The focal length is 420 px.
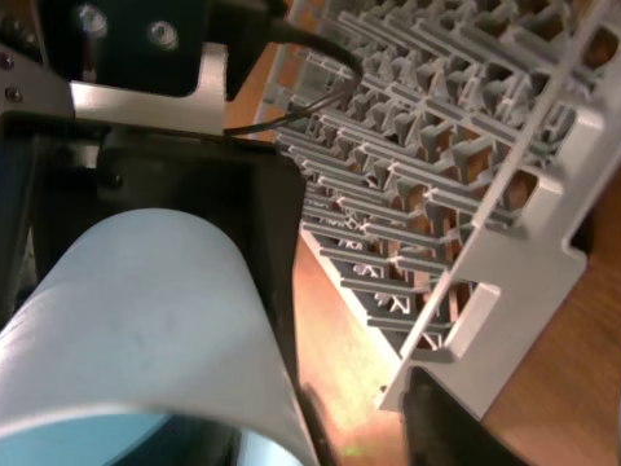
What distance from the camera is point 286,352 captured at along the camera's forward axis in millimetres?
114

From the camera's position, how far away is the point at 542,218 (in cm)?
24.1

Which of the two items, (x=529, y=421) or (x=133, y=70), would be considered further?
(x=529, y=421)

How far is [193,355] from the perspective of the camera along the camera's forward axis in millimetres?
72

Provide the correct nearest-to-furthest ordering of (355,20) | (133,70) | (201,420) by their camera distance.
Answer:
(201,420)
(133,70)
(355,20)

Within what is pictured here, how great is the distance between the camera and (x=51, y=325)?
7.5 centimetres

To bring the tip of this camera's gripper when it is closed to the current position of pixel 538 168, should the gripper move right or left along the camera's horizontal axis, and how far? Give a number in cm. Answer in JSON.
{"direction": "right", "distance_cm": 12.5}

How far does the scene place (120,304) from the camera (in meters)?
0.080

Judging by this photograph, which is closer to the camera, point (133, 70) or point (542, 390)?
point (133, 70)

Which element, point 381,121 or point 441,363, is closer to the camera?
point 441,363

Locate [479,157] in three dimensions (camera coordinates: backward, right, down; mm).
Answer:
(-365, 149, -67)

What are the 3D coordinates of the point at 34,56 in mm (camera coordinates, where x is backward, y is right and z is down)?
(-176, -115, -74)

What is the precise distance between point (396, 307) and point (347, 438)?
6.76 inches

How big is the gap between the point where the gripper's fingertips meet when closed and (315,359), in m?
0.479

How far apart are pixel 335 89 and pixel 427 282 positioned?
1.152ft

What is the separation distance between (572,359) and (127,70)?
0.298m

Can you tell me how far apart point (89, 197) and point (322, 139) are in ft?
1.592

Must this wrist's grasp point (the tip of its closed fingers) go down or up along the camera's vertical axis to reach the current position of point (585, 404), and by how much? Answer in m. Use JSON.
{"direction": "down", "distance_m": 0.073}

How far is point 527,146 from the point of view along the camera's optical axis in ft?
0.701

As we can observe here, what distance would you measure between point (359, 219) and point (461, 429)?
42.7cm

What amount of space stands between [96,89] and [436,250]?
1.002 ft

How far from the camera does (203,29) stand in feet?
0.408

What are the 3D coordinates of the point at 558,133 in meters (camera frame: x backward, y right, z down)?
(-0.232, 0.140, -0.056)

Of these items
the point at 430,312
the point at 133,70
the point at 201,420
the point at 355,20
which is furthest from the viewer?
the point at 355,20

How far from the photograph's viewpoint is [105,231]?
0.358ft

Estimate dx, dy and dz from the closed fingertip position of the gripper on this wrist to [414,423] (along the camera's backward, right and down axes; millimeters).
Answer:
(14, 18, 3)

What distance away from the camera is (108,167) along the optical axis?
0.138 meters
